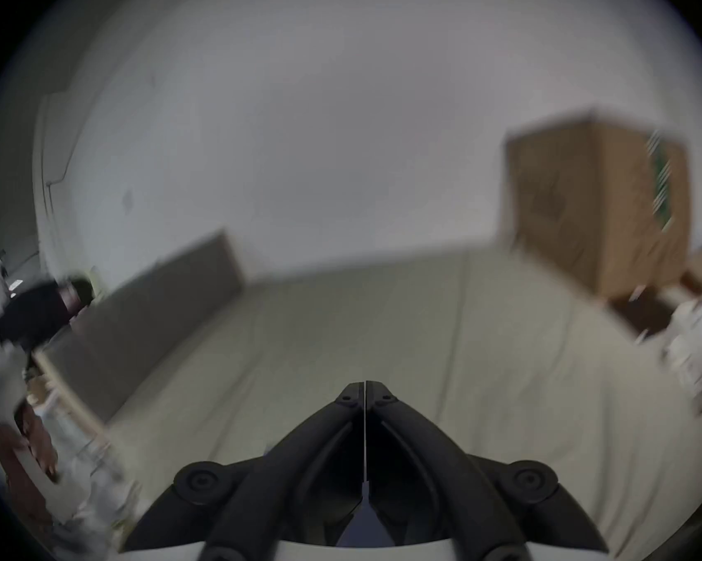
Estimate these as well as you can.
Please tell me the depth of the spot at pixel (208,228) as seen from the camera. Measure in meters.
1.311 meters
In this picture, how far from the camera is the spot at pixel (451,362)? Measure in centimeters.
40.6 centimeters
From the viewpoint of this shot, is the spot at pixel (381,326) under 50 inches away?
yes
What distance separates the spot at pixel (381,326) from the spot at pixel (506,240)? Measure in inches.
28.5 inches
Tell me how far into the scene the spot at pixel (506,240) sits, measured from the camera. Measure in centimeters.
86.5 centimeters
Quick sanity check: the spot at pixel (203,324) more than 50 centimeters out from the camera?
yes
